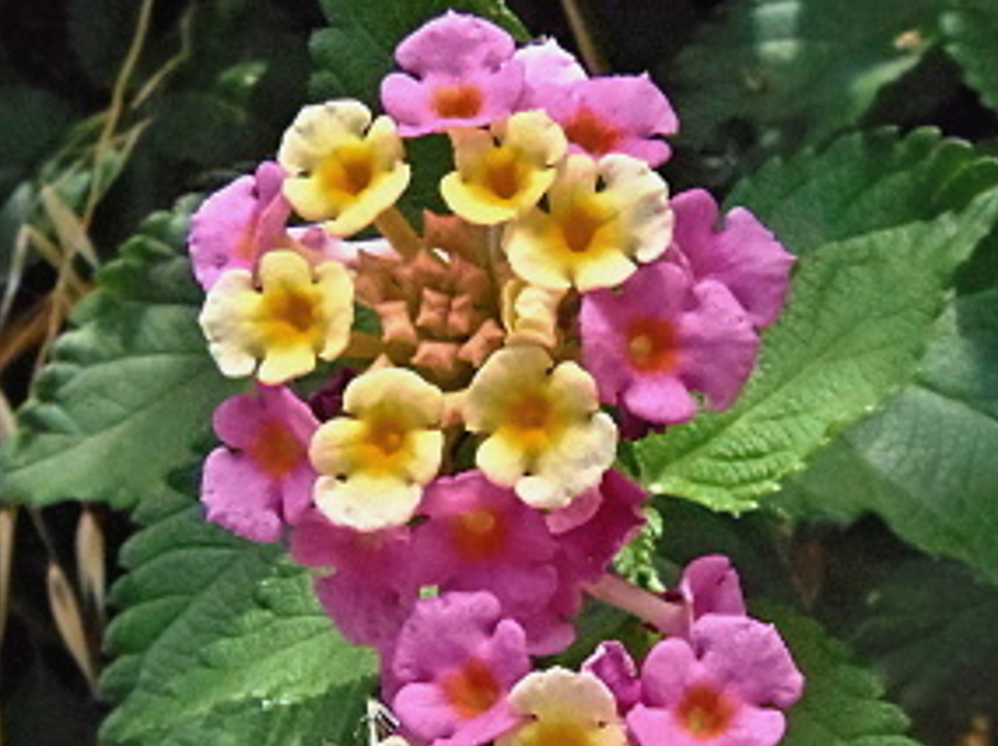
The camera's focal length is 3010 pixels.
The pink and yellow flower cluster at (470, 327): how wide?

approximately 1.3 in

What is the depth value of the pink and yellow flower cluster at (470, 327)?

approximately 6.8 in

